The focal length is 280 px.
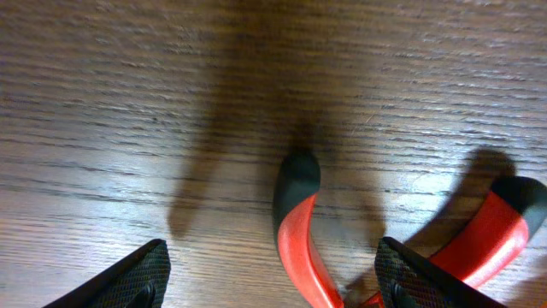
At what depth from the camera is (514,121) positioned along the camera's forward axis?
0.245ft

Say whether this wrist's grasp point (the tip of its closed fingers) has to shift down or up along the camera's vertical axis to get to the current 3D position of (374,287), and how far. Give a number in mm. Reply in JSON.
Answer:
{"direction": "down", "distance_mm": 19}

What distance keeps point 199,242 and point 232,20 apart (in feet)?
0.247

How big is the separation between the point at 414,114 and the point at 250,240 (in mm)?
67

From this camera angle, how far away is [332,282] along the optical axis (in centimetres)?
10.6

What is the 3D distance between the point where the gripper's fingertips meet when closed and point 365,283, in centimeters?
4.2

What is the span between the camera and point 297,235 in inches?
3.16

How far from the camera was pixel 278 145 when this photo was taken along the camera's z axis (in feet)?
0.266

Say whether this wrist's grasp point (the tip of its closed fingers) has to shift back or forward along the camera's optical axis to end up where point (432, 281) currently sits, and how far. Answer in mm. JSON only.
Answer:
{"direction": "back", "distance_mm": 31}

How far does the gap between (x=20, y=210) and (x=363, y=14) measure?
0.128 meters

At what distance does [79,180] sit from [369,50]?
97mm

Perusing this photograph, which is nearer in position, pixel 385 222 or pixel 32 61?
pixel 32 61

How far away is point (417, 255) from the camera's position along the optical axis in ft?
0.251

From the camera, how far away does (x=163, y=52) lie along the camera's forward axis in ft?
0.231

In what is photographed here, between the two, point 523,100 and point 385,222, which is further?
point 385,222

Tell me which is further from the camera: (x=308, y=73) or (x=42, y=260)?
(x=42, y=260)

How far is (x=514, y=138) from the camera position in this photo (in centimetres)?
7.7

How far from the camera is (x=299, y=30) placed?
66 mm

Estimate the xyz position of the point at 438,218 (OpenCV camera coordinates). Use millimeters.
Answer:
(54, 21, 91)

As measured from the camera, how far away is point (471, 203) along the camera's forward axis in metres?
0.088

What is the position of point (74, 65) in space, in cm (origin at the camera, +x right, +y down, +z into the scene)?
(-5.3, -2.4, 7.3)

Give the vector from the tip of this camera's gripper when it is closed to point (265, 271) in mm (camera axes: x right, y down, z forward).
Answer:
(-2, 12, 12)

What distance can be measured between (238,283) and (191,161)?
0.057m

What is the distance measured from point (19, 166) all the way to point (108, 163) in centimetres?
3.0

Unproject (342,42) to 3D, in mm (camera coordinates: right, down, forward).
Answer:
(17, -27, 67)
